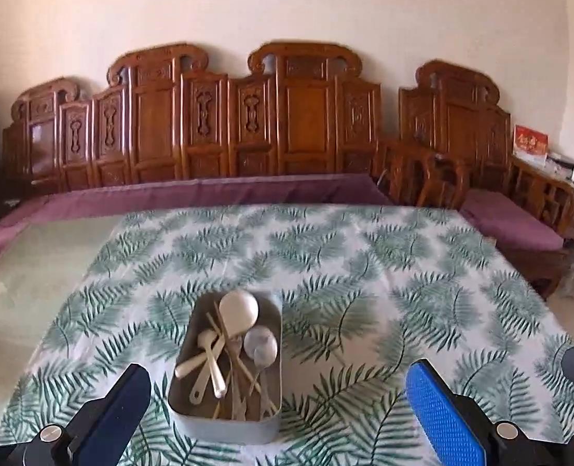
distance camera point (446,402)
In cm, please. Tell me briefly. 7.9 centimetres or so.
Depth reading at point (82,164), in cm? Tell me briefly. Approximately 136.9 centimetres.
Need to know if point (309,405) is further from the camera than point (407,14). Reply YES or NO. NO
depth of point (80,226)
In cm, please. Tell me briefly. Looks like 76.6 centimetres.
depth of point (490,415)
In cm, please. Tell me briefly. Roughly 30.1 centimetres.
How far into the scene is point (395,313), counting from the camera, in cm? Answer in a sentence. I'd say 48.3 centimetres.
